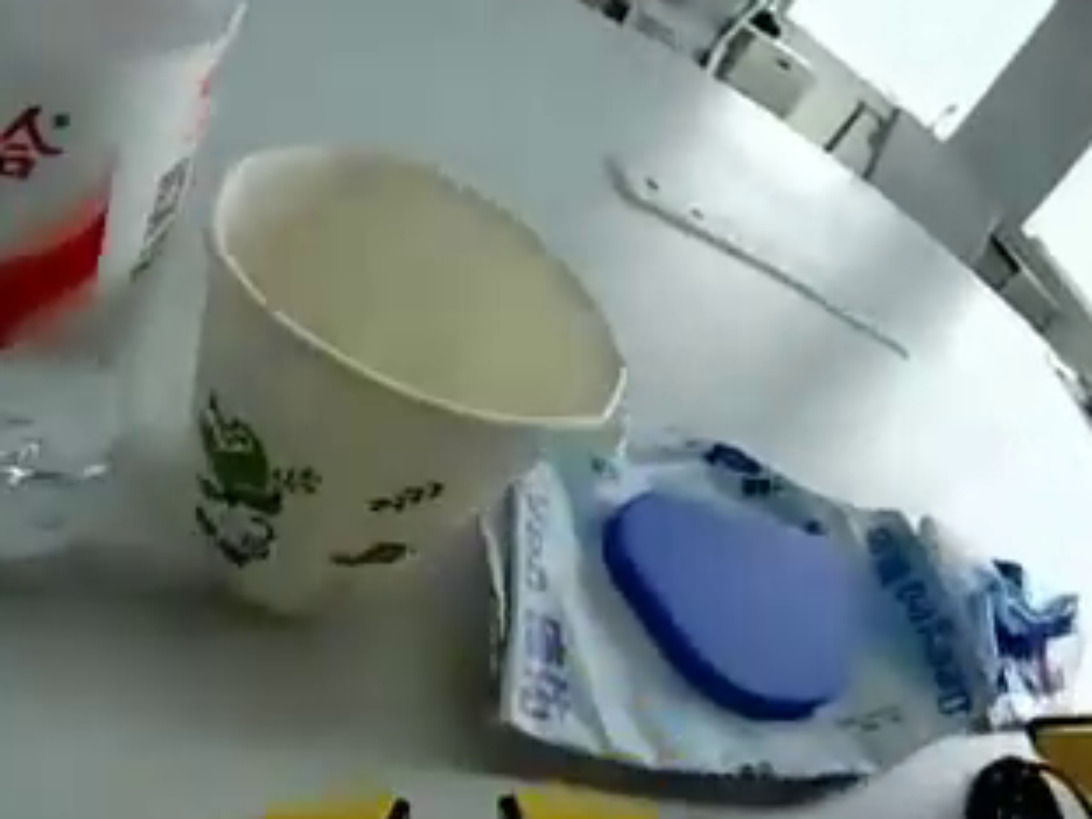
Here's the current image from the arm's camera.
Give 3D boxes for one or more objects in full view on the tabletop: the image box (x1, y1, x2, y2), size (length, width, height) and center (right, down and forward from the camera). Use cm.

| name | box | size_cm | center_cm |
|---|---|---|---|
| white paper cup | [192, 150, 626, 612] | [6.9, 6.0, 8.0] | [-3.8, 0.3, 14.1] |

